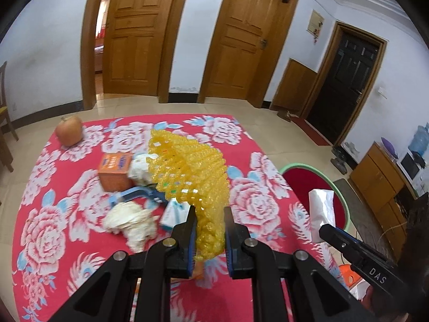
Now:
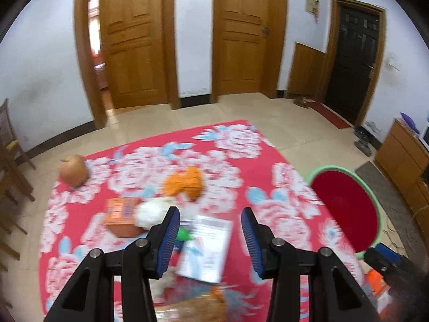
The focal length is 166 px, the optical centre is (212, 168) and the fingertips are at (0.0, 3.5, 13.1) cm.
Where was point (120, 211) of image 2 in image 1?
[113, 163]
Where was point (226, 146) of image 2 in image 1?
[211, 132]
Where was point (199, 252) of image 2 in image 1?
[181, 207]
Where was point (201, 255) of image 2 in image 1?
[183, 209]
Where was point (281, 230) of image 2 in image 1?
[254, 202]
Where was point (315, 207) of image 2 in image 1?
[285, 190]
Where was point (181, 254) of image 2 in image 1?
[166, 206]
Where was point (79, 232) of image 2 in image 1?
[65, 186]
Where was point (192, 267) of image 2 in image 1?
[175, 217]
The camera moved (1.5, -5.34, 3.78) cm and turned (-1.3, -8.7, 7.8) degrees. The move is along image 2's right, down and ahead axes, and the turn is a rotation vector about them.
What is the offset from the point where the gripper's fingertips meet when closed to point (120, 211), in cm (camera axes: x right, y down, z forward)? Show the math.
Match in image 1: (113, 163)
Lens distortion: too large to triangulate
Depth ≈ 19.0 cm
Right of the camera ≈ -12.3 cm
Down from the camera ≈ 5.8 cm
From the fingertips = (right, down, depth) − fingertips = (-12.3, 5.8, 19.0) − (0.0, 3.5, 13.1) = (-12.3, 2.3, 5.9) cm
Would closing now pinch that exact spot? no
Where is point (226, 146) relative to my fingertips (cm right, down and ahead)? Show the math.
Match in image 1: (211, 132)
Lens distortion: small
Corrected for the turn = (211, 132) rotated by (1.3, 8.7, -7.8) degrees = (231, 126)
Disparity in y = 126 − 146 = -20 px
Pixels from centre = 126 − 168 = -42 px
Depth = (focal length × move down − pixels from centre × move ahead) / disparity = (166 × (-5.34) − (-42) × 3.78) / (-20) = (-886.44 − (-158.76)) / (-20) = -727.68 / (-20) = 36.4 cm
Right of the camera = (x − centre x) × depth / focal length = (226 − 212) × 36.4 / 166 = 3.1 cm
Down from the camera = (y − centre y) × depth / focal length = (146 − 168) × 36.4 / 166 = -4.8 cm
From the fingertips = (right, down, depth) − fingertips = (3.1, -4.8, 36.4) − (0.0, 3.5, 13.1) = (3.1, -8.3, 23.3) cm
Would closing now pinch that exact spot? no
